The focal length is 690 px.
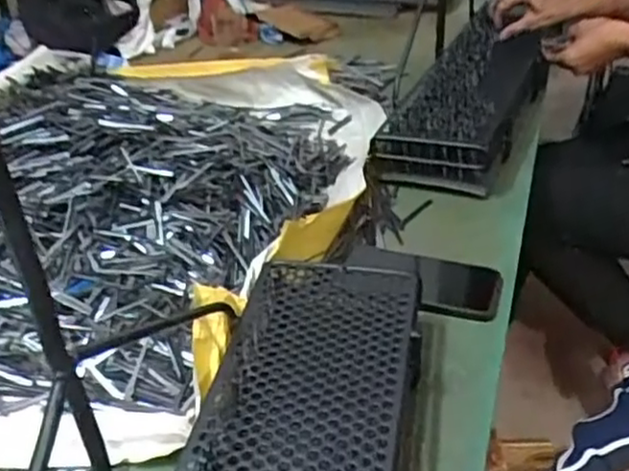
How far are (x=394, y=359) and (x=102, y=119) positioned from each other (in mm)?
525

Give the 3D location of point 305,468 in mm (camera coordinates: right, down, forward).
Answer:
(-6, 154, 452)

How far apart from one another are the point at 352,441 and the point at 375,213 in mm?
420

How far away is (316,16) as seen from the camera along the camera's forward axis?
1484 mm

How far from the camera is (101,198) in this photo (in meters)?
0.816

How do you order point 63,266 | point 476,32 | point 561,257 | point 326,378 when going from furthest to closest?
1. point 476,32
2. point 561,257
3. point 63,266
4. point 326,378

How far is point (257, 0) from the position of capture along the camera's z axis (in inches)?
61.45

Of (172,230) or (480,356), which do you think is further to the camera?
(172,230)

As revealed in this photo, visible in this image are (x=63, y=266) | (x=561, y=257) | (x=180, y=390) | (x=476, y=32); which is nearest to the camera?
(x=180, y=390)

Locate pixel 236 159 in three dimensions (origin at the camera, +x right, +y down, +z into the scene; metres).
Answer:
(-0.097, -0.095, 0.862)

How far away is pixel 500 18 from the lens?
112.4 centimetres

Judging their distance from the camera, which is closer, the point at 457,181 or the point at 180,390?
the point at 180,390

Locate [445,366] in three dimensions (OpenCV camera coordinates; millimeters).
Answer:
(117, 117, 615)

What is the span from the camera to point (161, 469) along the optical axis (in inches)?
21.16

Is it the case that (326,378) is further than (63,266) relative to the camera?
No

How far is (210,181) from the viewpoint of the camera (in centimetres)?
82.4

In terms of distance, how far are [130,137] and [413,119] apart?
1.172ft

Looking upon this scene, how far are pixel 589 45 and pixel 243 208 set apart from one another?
0.567 meters

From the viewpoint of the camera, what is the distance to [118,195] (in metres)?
0.827

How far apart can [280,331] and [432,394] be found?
143 millimetres

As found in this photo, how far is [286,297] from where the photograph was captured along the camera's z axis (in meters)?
0.609

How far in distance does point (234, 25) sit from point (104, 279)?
2.979 feet

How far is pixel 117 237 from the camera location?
2.522 ft
